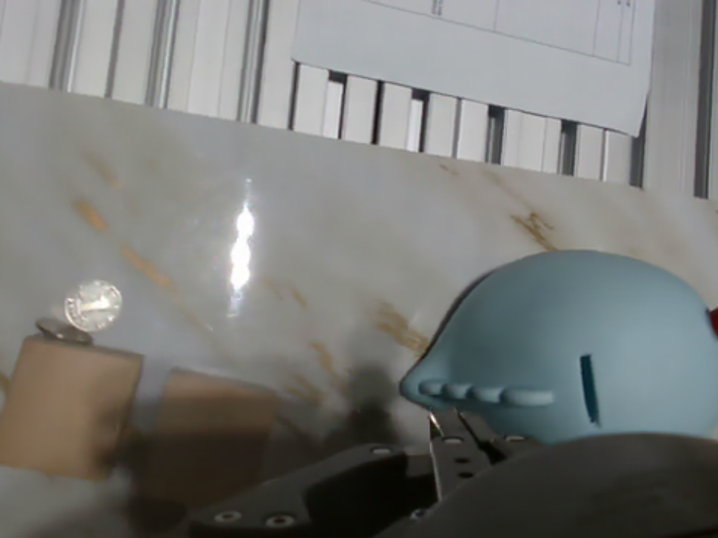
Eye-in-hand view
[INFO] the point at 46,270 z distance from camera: 31.9cm
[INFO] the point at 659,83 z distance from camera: 41.4cm
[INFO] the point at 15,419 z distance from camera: 26.7cm
